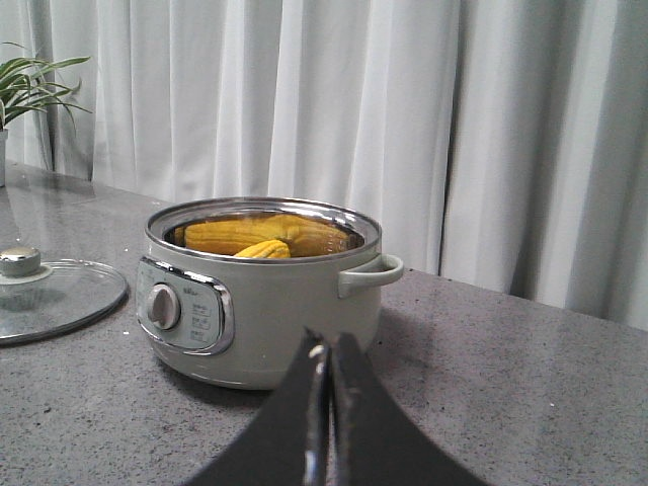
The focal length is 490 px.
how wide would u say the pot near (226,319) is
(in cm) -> 22.9 cm
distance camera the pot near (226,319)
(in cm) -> 40.8 cm
